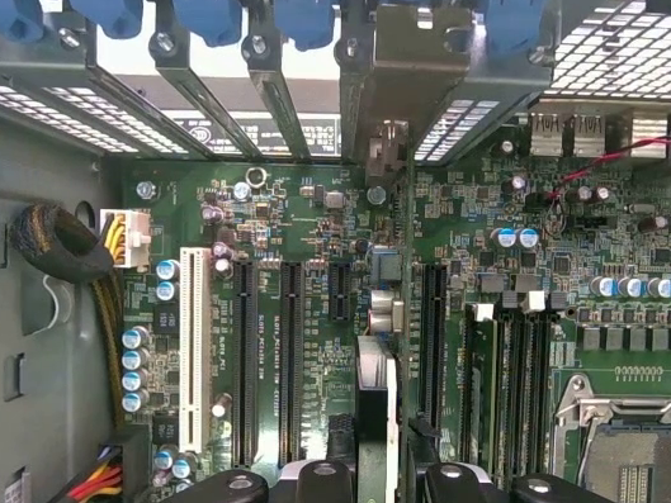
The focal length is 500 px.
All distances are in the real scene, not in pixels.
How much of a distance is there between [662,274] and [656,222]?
2.6 centimetres

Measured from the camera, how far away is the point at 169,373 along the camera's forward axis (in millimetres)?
218

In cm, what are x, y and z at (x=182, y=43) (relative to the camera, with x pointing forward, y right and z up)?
(11.2, -3.3, 4.5)

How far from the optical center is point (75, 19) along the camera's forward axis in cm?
11.1

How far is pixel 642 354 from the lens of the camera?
0.710 feet

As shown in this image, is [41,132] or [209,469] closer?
[41,132]

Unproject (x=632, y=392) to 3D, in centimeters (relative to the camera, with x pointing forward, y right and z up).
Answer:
(21.6, 13.4, -6.3)

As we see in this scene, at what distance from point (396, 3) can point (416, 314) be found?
138mm

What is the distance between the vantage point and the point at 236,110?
150 mm

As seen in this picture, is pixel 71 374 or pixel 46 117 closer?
pixel 46 117

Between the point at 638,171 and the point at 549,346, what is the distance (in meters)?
0.087

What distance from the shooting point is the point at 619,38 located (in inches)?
5.22

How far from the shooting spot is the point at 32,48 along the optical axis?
0.113m

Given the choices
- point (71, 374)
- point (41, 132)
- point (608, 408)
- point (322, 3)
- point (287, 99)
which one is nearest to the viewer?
point (322, 3)

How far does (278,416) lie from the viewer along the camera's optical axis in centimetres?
21.8

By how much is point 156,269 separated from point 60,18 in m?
0.121

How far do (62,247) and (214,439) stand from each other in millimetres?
105

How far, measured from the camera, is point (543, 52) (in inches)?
4.32

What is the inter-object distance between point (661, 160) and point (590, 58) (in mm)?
75

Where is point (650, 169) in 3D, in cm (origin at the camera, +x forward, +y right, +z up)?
(20.7, 13.4, 3.5)

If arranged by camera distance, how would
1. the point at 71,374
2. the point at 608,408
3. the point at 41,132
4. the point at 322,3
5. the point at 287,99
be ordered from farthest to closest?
the point at 608,408 → the point at 71,374 → the point at 41,132 → the point at 287,99 → the point at 322,3

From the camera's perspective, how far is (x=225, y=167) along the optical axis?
0.221 meters
